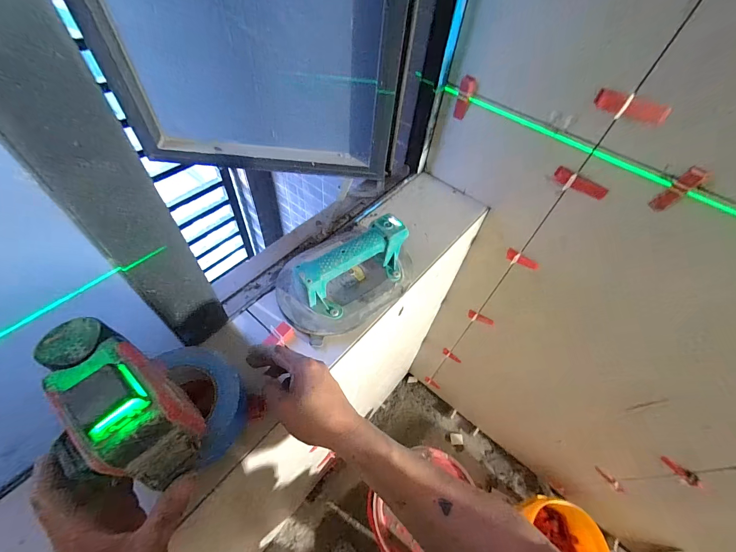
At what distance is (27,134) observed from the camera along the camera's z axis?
20.3 centimetres

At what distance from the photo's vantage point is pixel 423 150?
688mm

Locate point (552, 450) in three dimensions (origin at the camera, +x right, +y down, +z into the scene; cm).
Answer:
(71.0, 67.1, 123.1)

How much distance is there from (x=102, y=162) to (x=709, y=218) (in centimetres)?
85.7

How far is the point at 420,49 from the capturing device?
58.2 centimetres

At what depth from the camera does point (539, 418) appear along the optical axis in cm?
124.2

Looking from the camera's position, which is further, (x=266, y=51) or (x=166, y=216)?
(x=266, y=51)

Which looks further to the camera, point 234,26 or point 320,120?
point 320,120

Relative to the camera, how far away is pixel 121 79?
0.578 meters

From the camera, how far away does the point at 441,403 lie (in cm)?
144.4

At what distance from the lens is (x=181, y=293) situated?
373mm

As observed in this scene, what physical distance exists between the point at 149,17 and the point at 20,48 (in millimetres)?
482

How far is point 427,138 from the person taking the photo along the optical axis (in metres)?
0.673

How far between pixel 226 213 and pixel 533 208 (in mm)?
1142

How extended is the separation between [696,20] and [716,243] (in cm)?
42.2

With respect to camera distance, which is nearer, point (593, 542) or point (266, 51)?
point (266, 51)

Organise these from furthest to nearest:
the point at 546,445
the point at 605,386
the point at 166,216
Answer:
the point at 546,445
the point at 605,386
the point at 166,216

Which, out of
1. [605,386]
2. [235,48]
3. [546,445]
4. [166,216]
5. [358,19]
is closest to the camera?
[166,216]

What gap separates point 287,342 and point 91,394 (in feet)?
0.857

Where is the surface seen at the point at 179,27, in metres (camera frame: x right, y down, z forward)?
(-0.321, -0.422, 0.545)

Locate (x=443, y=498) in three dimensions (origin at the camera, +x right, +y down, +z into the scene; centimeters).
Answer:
(7.5, 22.1, 31.9)

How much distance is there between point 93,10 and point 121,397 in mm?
625

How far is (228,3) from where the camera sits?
528 millimetres
